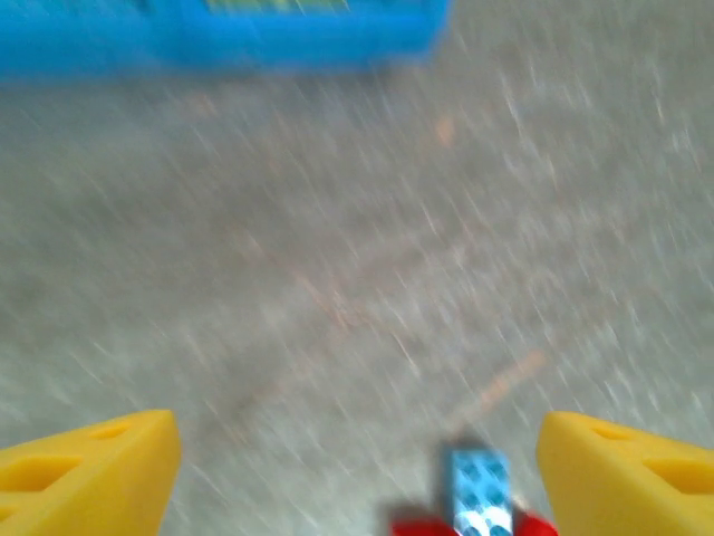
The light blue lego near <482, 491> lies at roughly 0.243 meters from the camera.
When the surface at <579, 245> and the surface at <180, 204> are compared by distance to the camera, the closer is the surface at <180, 204>.
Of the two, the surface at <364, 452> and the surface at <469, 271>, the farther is the surface at <469, 271>.
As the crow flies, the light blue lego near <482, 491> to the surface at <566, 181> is 0.223 meters.
